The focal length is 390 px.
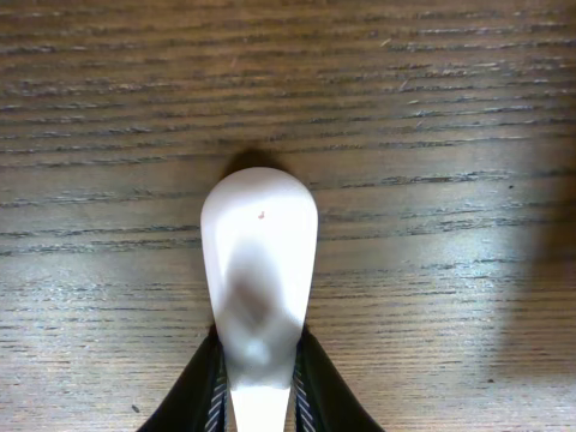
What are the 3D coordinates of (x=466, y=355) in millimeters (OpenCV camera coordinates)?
(45, 36, 101)

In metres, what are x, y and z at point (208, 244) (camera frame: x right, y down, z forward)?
(-0.016, 0.006, 0.076)

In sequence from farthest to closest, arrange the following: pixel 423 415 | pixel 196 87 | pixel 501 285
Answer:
pixel 423 415 → pixel 501 285 → pixel 196 87

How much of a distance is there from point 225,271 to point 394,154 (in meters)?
0.040

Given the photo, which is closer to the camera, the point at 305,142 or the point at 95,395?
the point at 305,142

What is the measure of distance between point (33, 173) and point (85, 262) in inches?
0.84

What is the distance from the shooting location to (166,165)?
7.2 cm

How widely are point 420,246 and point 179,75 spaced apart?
59 millimetres

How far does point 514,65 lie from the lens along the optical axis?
0.068m

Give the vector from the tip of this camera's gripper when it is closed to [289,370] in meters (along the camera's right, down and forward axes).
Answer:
(0.007, 0.004, 0.001)

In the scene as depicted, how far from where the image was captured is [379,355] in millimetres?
100

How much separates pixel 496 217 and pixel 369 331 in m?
0.038

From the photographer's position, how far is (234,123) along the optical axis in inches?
2.74

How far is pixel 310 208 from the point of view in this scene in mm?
76

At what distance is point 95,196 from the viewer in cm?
7.5

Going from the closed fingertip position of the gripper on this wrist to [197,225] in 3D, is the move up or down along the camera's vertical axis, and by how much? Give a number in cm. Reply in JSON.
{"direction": "up", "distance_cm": 3.2}

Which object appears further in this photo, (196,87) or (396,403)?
(396,403)

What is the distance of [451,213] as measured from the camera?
0.266ft

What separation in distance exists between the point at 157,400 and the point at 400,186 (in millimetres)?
85

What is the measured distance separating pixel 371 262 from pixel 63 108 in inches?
2.66

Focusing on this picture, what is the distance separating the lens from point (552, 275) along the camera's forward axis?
0.296ft

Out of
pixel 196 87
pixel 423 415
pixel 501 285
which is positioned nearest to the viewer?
pixel 196 87

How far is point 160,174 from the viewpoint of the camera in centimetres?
7.3

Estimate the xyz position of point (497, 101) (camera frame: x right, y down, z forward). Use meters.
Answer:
(0.037, -0.020, 0.070)

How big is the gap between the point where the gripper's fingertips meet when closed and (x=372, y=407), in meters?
0.039

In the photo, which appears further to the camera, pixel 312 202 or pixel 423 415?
pixel 423 415

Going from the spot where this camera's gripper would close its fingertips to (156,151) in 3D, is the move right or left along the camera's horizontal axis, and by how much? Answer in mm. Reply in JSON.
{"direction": "left", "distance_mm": 17}
